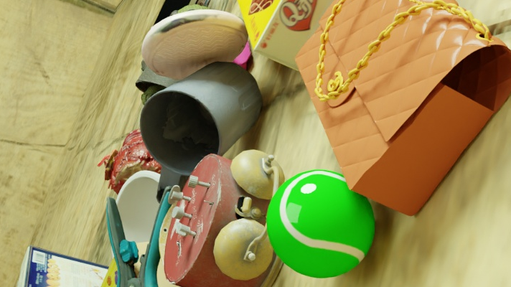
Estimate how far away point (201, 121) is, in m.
0.60
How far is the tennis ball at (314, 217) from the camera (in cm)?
40.1
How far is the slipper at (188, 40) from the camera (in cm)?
69.6
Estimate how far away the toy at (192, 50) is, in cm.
86.8
